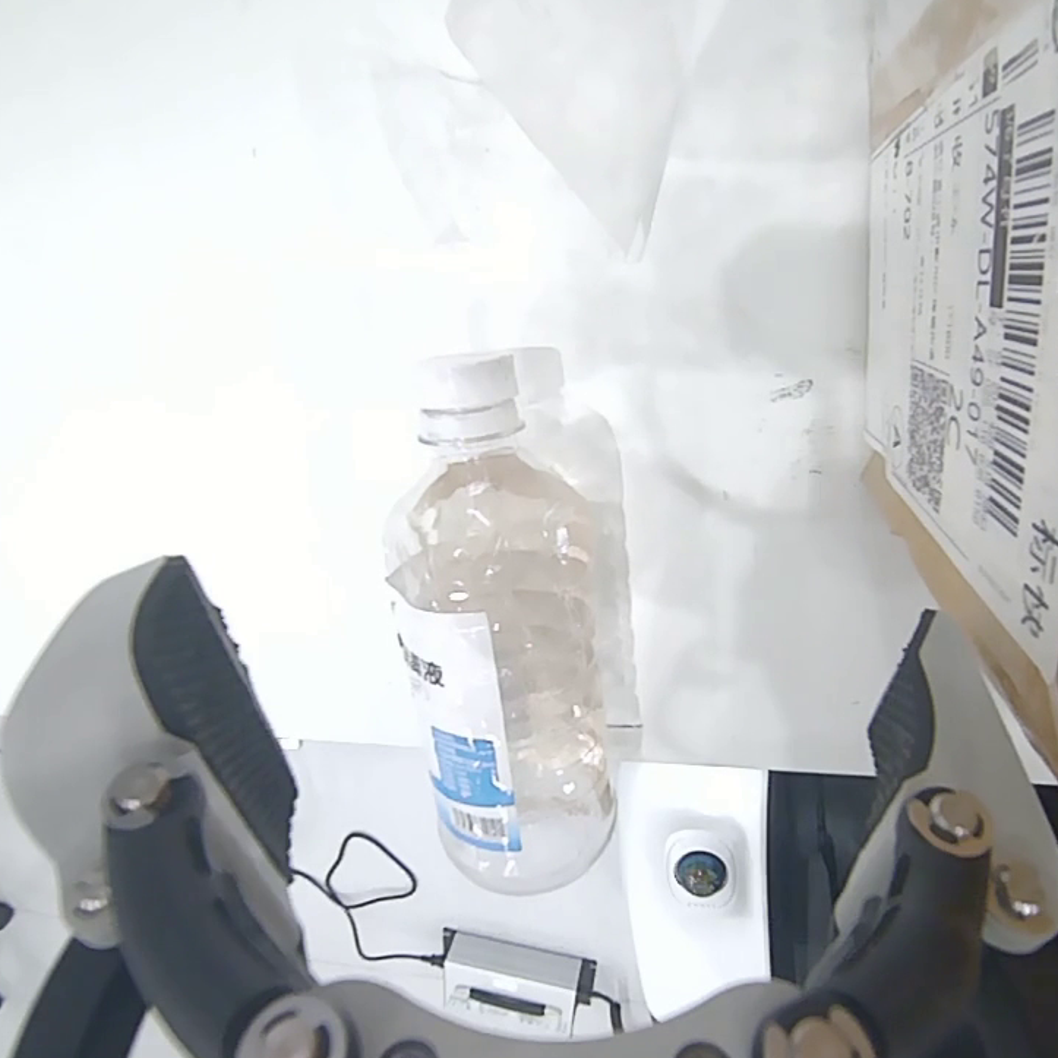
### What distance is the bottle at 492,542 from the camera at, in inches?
Approx. 8.6 inches.

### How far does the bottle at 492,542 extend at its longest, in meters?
Approx. 0.177 meters.

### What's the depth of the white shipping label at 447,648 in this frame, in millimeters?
Approx. 205 millimeters.

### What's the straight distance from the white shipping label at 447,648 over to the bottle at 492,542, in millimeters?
Approx. 37 millimeters.

